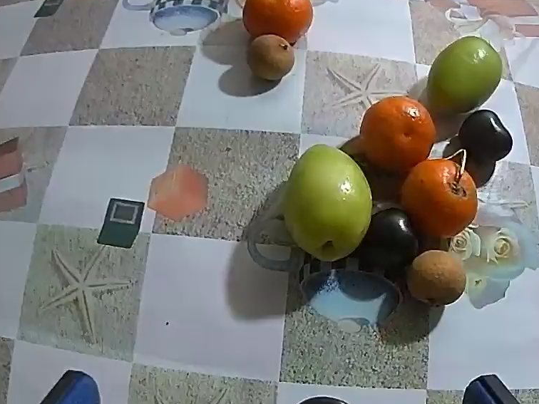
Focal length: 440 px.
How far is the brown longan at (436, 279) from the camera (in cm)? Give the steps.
True size ~ 2.5 cm
Edges: (436, 249), (436, 306)
Size in pixels = 306 - 249 = 57 px
Distance from the camera = focal length * true size / size in pixels = 440 * 2.5 / 57 = 19.3 cm
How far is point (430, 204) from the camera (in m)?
0.18
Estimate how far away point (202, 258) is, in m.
0.20
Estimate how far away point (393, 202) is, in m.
0.21
